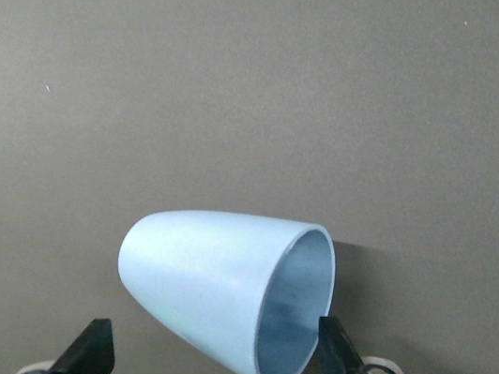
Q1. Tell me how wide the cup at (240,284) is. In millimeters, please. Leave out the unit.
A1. 68

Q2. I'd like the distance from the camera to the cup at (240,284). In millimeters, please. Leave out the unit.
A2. 146

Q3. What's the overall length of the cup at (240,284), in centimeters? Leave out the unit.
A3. 11.0

